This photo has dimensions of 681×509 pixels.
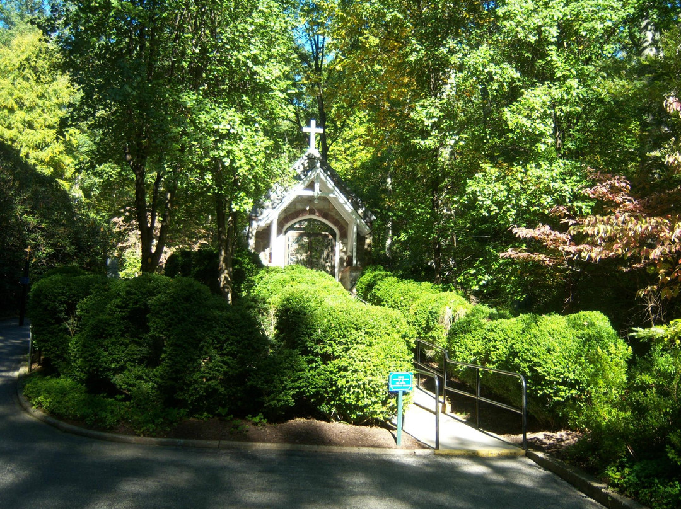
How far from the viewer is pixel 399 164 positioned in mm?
17812

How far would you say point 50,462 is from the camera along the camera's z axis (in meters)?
6.62

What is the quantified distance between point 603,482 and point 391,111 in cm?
1329

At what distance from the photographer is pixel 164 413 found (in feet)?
26.6

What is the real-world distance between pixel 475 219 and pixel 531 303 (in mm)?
2892

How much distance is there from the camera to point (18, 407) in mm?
9055

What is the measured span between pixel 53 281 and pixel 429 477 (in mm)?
7227

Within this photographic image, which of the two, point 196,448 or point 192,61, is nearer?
point 196,448

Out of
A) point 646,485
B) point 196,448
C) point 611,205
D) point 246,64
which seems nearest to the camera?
point 646,485

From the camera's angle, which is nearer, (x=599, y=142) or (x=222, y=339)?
(x=222, y=339)

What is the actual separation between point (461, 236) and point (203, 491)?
11402 millimetres

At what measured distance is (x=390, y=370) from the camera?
8391 mm

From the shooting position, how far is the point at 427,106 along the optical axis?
15.2m

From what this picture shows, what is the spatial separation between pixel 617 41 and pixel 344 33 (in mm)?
8419

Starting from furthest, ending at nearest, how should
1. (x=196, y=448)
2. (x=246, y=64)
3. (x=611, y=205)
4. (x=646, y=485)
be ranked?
(x=246, y=64) > (x=611, y=205) > (x=196, y=448) > (x=646, y=485)

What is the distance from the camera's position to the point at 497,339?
9602mm

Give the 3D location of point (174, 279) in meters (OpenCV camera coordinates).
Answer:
(-2.66, 0.40, 9.08)

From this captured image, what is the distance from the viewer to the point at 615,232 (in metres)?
7.22

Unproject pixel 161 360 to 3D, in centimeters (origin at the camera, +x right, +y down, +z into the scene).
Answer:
(-277, 164, 872)

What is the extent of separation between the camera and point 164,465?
22.0 feet

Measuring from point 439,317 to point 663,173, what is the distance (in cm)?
512

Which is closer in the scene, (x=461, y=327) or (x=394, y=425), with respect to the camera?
(x=394, y=425)

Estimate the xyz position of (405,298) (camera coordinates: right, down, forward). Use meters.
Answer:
(1.68, 1.16, 14.71)
